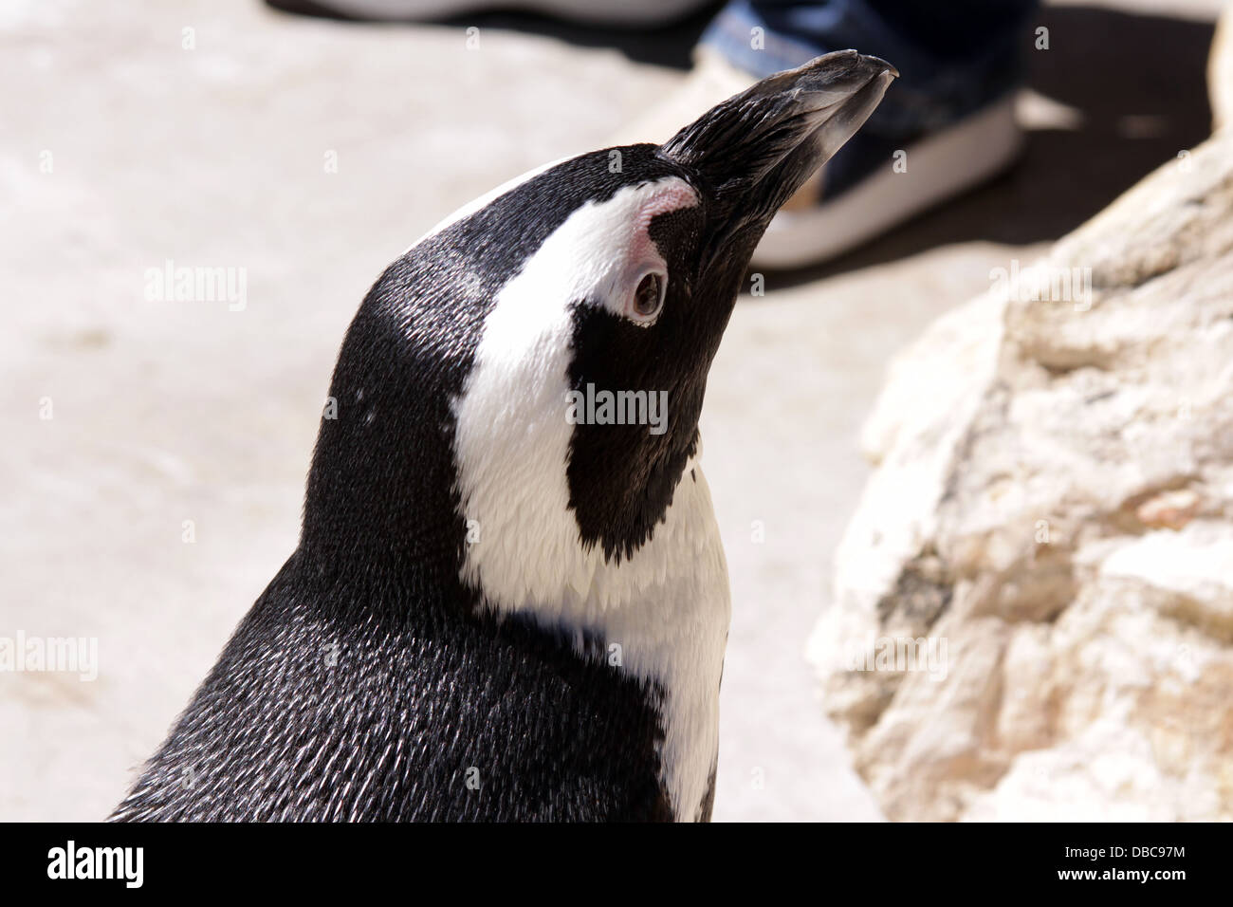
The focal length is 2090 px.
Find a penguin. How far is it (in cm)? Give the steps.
Location: (518, 508)
Edges: (340, 816), (820, 57)
Size in pixels = sqrt((820 - 340)**2 + (816 - 57)**2) = 898 px
True size ~ 23.0 cm
Distance = focal length * true size / size in pixels = 2090 * 23.0 / 898 = 53.5 cm
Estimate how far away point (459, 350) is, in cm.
51.3
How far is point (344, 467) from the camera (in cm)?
53.0
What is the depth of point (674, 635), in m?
0.575
